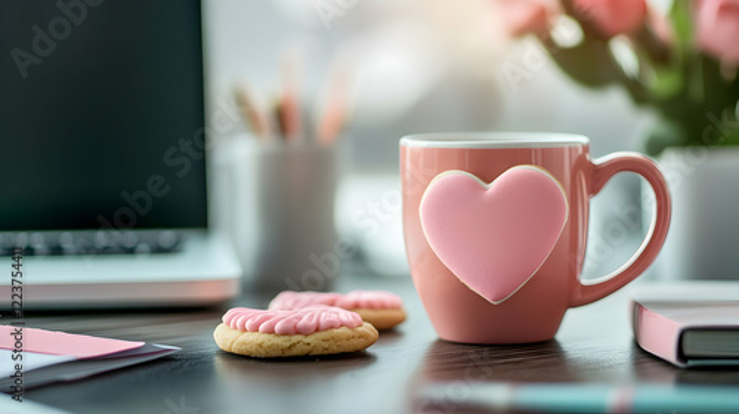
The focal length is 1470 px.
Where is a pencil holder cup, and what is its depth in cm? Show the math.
Position in the image: (284, 215)
Opposite edges: (277, 142), (291, 289)
Apparent size = √((291 - 277)² + (289 - 142)²) = 148 px
Real size ≈ 9.1 cm
Depth = focal length × real size / apparent size = 1470 × 9.1 / 148 = 90.4 cm
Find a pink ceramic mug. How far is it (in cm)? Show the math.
Position in the image: (510, 228)
Opposite edges: (407, 243), (670, 207)
Apparent size = √((670 - 407)² + (243 - 207)²) = 265 px
Real size ≈ 12.2 cm
Depth = focal length × real size / apparent size = 1470 × 12.2 / 265 = 67.7 cm
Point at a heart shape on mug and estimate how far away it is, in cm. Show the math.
Position in the image: (494, 226)
Opposite edges: (424, 234), (566, 218)
Apparent size = √((566 - 424)² + (234 - 218)²) = 143 px
Real size ≈ 6.5 cm
Depth = focal length × real size / apparent size = 1470 × 6.5 / 143 = 66.8 cm
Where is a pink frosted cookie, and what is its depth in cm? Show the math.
Position in the image: (293, 331)
Opposite edges: (213, 333), (376, 331)
Apparent size = √((376 - 213)² + (333 - 331)²) = 163 px
Real size ≈ 7.4 cm
Depth = focal length × real size / apparent size = 1470 × 7.4 / 163 = 66.7 cm
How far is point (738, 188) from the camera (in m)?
0.853
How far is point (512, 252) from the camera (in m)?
0.667
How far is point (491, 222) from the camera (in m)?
0.665
